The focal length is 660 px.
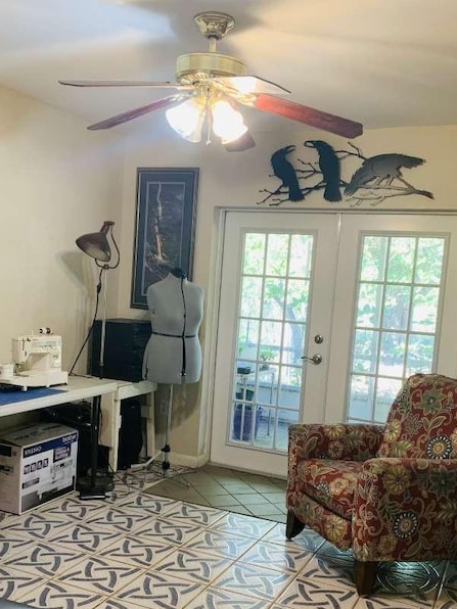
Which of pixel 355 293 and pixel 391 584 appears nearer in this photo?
pixel 391 584

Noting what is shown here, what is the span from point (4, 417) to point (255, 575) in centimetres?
197

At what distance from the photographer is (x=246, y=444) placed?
470cm

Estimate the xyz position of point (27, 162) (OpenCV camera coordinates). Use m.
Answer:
(-1.22, -0.85, 4.08)

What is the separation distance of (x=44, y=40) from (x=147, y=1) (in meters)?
0.73

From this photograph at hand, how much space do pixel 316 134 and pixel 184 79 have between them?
72.4 inches

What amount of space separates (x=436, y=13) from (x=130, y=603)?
259 centimetres

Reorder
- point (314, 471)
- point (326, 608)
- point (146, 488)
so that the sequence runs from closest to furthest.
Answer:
point (326, 608), point (314, 471), point (146, 488)

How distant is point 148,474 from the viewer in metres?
4.47

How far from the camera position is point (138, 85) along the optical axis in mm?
2515

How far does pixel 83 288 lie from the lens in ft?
15.2

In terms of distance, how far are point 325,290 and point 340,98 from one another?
1297mm

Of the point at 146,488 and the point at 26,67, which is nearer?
the point at 26,67

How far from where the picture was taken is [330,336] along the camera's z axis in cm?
439

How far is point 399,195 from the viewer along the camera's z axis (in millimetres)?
4097

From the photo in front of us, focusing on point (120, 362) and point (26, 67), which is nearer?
point (26, 67)

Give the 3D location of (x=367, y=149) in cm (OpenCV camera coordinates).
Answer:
(86, -96, 417)

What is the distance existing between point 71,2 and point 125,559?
2.44 metres

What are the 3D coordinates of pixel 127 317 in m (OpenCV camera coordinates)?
(-0.76, 0.10, 4.94)

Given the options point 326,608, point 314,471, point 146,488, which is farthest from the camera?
point 146,488

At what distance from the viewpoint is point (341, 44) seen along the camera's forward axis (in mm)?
2792

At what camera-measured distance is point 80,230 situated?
456cm

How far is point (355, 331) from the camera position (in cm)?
432
